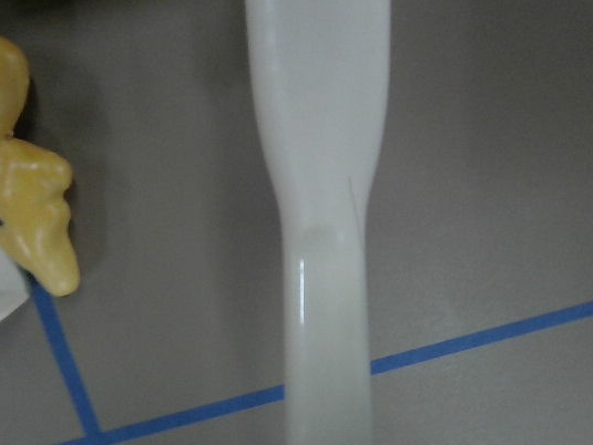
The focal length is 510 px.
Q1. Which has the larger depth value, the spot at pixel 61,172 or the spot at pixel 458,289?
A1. The spot at pixel 458,289 is more distant.

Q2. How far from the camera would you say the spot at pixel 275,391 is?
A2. Estimated at 32.0 cm.

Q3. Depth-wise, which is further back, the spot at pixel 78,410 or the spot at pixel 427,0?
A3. The spot at pixel 78,410 is deeper.

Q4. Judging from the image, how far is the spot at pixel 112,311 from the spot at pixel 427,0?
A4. About 24.3 cm.

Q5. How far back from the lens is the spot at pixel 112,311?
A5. The camera is 29.4 cm from the spot at pixel 112,311.

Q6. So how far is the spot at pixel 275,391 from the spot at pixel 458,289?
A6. Straight line: 12.8 cm.

